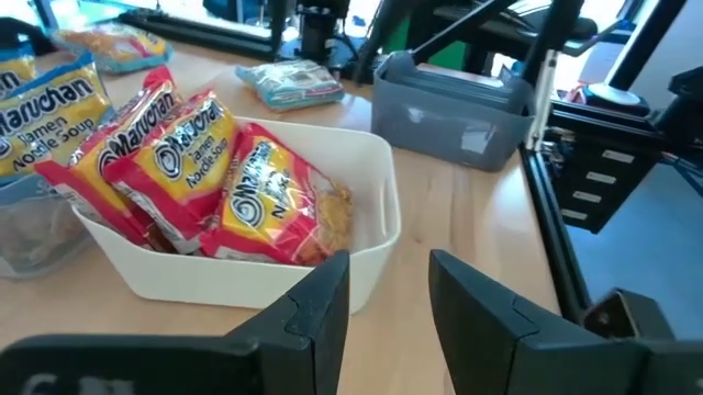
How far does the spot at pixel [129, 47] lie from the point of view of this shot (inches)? 20.3 inches
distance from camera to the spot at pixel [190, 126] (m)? 0.231 meters
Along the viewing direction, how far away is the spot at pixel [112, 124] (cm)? 20.7 centimeters
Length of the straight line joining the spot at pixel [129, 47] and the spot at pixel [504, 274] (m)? 0.583 meters
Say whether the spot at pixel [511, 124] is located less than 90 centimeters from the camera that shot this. Yes
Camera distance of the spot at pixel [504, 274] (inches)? 12.6 inches
